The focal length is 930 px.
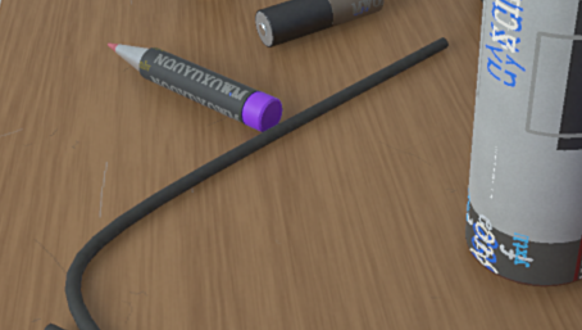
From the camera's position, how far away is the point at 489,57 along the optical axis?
307 mm

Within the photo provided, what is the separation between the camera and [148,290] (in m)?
0.361

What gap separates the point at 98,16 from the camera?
0.543 metres

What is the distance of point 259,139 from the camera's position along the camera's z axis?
42.6 centimetres

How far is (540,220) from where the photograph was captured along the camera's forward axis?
32.7 cm

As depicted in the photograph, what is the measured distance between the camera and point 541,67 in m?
0.292

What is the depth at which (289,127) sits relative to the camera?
17.11 inches

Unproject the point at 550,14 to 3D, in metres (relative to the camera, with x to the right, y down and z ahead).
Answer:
(0.078, -0.045, 0.280)

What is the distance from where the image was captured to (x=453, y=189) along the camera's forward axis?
1.311 ft

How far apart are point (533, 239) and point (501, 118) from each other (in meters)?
0.049

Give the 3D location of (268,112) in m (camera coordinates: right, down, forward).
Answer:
(-0.011, -0.025, 0.432)
